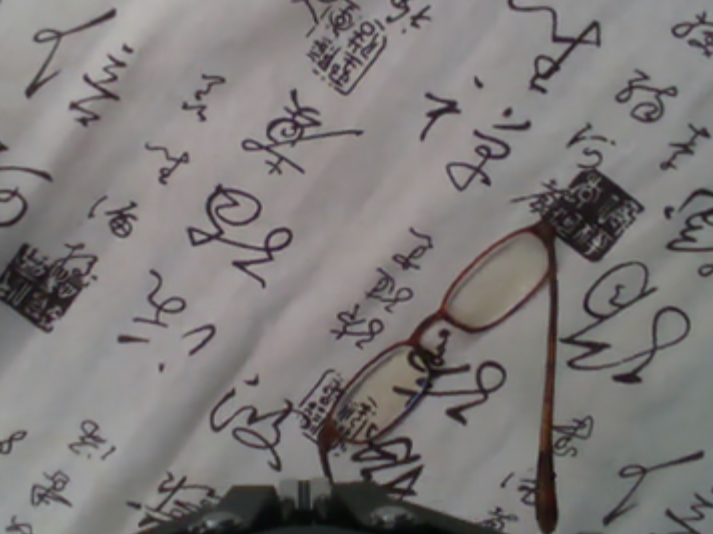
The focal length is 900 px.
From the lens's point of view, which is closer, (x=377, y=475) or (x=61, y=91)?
(x=61, y=91)

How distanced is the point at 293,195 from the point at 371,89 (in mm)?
53

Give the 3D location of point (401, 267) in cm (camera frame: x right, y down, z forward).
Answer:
(1.8, 0.0, 37.2)

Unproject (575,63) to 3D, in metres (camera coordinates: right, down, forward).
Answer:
(0.085, -0.080, 0.356)

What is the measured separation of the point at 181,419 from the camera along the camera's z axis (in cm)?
38.7

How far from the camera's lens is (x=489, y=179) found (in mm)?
365

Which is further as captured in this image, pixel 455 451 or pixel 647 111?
pixel 455 451

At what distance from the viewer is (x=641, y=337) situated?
375 millimetres

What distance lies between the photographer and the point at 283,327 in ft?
1.241

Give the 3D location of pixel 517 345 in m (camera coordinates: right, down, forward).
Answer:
(0.066, 0.032, 0.377)

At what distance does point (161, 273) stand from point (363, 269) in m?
0.085

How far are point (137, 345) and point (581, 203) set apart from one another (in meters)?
0.193

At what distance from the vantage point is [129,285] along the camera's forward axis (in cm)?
37.6

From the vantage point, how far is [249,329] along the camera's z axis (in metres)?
0.379

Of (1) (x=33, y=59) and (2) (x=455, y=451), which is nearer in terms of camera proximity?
(1) (x=33, y=59)

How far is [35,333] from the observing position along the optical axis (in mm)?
381

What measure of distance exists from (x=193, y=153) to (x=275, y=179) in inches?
1.38

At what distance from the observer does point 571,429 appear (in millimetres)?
383

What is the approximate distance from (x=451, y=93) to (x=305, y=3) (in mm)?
67

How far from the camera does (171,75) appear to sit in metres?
0.358

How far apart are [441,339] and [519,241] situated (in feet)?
0.169
